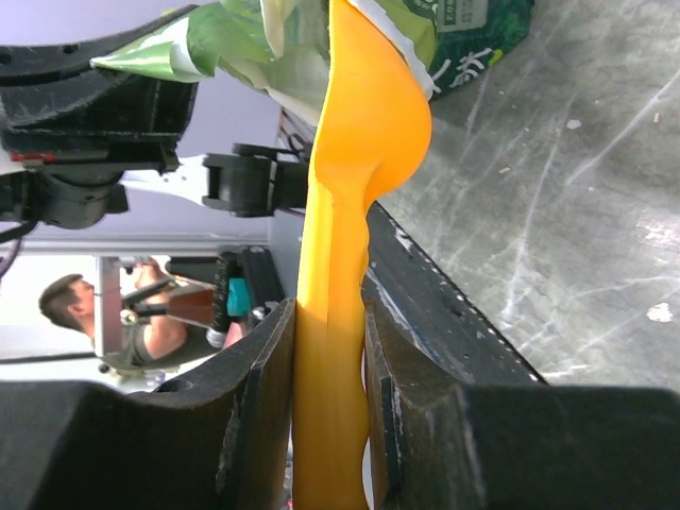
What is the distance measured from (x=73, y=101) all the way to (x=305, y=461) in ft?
0.765

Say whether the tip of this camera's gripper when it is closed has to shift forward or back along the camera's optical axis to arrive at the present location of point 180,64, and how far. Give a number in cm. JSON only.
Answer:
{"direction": "forward", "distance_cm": 4.3}

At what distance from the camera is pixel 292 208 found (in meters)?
0.555

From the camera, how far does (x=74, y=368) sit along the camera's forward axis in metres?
3.064

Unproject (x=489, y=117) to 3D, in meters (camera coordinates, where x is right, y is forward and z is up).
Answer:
(0.097, 0.286, 0.093)

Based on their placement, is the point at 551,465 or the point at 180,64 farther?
the point at 180,64

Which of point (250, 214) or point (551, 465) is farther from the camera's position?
point (250, 214)

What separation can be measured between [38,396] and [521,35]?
0.978 ft

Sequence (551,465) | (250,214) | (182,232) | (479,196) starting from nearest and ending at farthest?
(551,465) < (479,196) < (250,214) < (182,232)

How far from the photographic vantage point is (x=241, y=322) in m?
0.813

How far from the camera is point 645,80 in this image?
19.1 centimetres

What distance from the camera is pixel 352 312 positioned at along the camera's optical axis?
12.8 centimetres

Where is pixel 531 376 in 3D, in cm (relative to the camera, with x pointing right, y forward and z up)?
(11.1, 25.1, -7.5)

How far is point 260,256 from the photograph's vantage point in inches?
33.06

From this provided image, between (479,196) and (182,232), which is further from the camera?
(182,232)

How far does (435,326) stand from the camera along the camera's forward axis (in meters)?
0.341

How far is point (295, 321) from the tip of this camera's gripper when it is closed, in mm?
28

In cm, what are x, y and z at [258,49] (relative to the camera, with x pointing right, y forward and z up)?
(-4.4, 20.7, 10.1)

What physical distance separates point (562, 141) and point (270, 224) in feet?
2.319

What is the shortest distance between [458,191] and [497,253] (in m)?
0.063

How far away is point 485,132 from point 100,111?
0.817ft

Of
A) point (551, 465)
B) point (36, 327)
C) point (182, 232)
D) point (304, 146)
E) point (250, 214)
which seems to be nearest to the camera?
point (551, 465)

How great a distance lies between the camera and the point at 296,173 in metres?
0.535

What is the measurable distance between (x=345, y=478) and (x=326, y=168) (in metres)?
0.100

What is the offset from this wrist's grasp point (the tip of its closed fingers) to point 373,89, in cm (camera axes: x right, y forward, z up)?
(1.5, 0.9, 8.0)

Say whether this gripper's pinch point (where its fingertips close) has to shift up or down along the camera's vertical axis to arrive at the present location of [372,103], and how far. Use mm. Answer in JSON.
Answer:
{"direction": "up", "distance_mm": 75}

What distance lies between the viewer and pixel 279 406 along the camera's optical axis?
98mm
